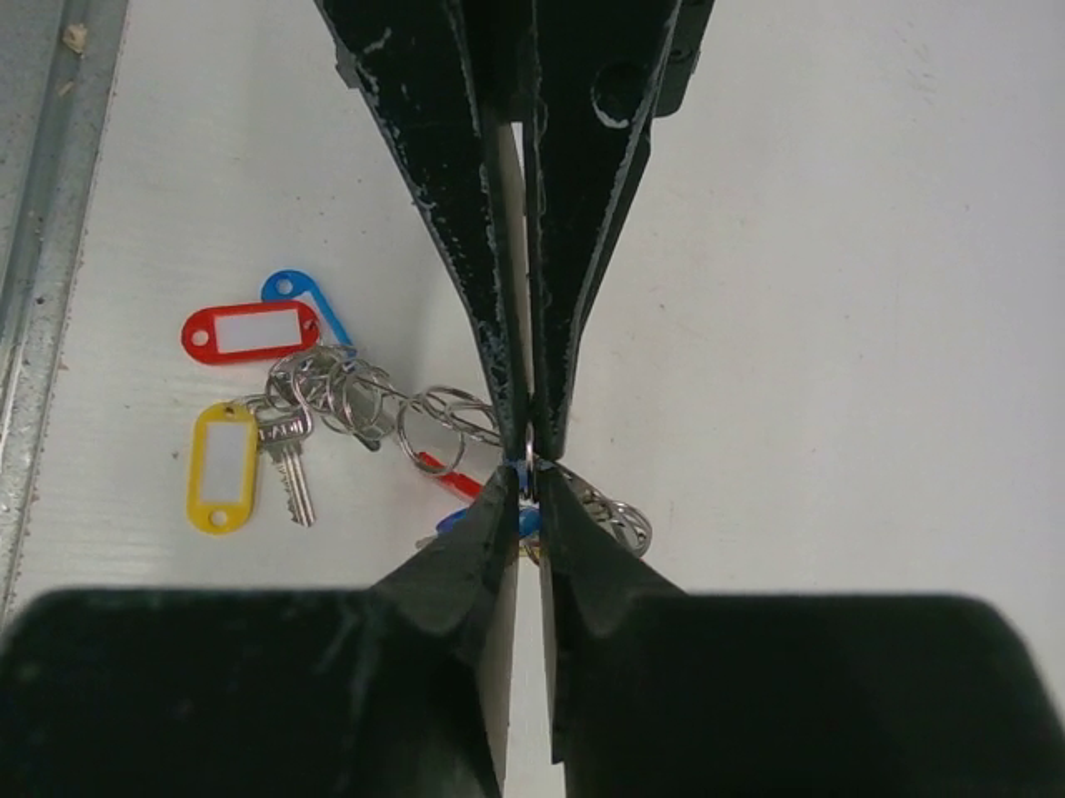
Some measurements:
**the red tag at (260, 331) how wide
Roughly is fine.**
I'd estimate 21 mm.

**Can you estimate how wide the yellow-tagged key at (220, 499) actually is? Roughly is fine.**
About 22 mm.

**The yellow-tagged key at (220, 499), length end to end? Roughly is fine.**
Roughly 49 mm at its longest.

